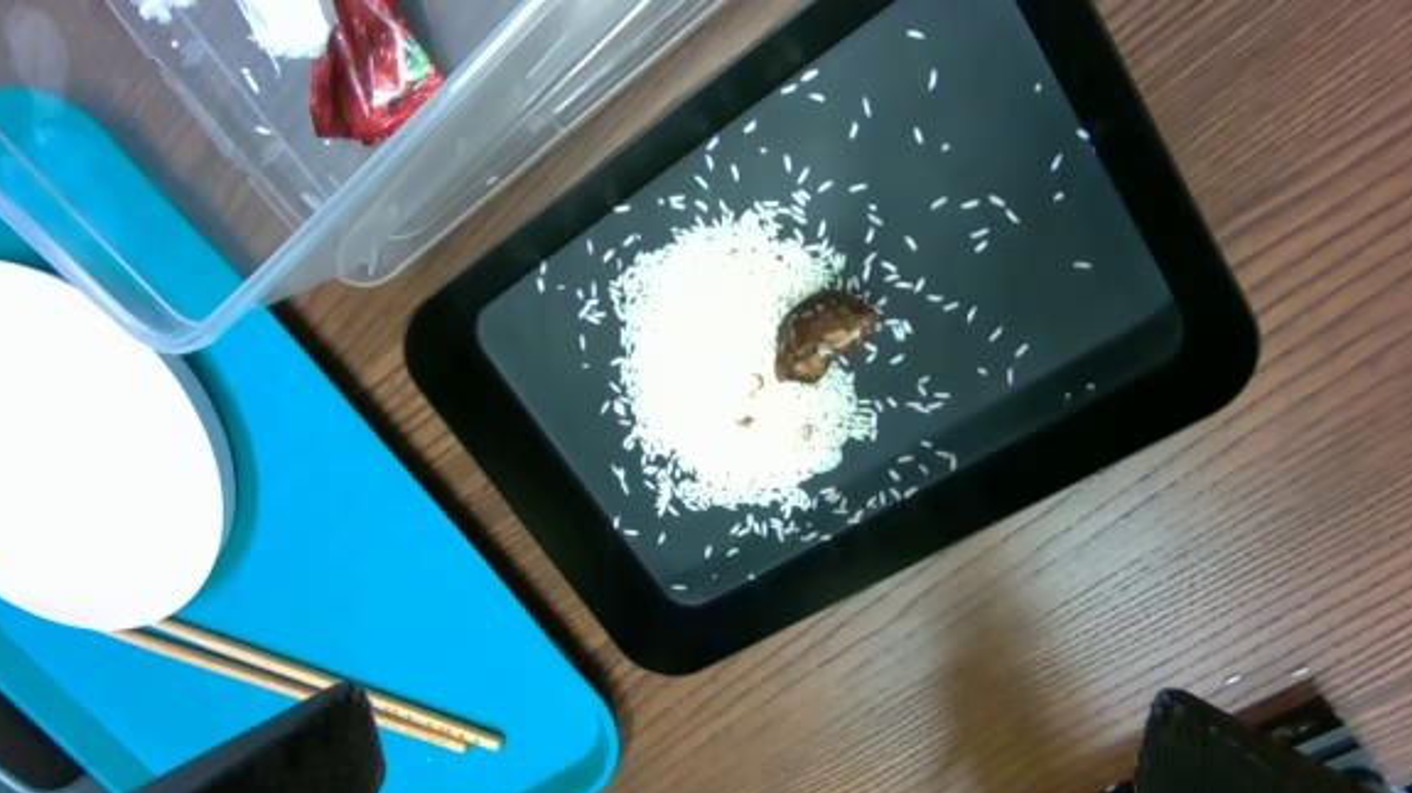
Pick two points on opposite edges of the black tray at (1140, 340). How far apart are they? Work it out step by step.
Actual span ≈ 28.0 cm
Edge pixels: (491, 475), (1156, 134)
Apparent span = √((1156 - 491)² + (475 - 134)²) = 747 px
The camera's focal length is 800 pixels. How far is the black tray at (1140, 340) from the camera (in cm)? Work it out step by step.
Depth = focal length · actual span / apparent span = 800 · 28.0 / 747 = 30.0 cm
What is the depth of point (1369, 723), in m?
0.345
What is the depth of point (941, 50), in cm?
28.0
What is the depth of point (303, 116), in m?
0.315
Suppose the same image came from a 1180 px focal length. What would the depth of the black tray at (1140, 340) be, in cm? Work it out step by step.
Depth = focal length · actual span / apparent span = 1180 · 28.0 / 747 = 44.2 cm
